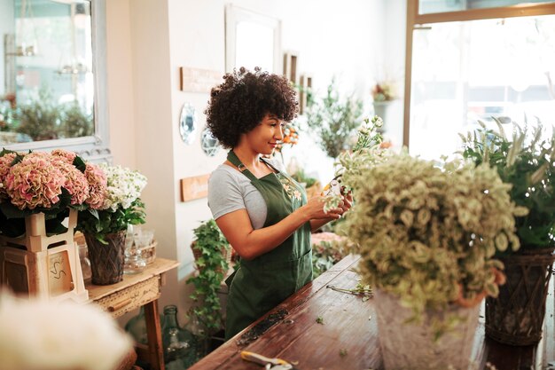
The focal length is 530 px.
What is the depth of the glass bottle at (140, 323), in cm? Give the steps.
Edges: (133, 338), (161, 313)
Real span ≈ 22.8 cm
Span in pixels = √((161 - 133)² + (338 - 313)²) = 38 px
Depth = focal length · real span / span in pixels = 530 · 22.8 / 38 = 318.0 cm
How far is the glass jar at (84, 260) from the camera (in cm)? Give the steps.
Edges: (81, 243), (88, 282)
Real span ≈ 19.3 cm
Span in pixels = √((88 - 81)² + (282 - 243)²) = 40 px
Depth = focal length · real span / span in pixels = 530 · 19.3 / 40 = 255.7 cm
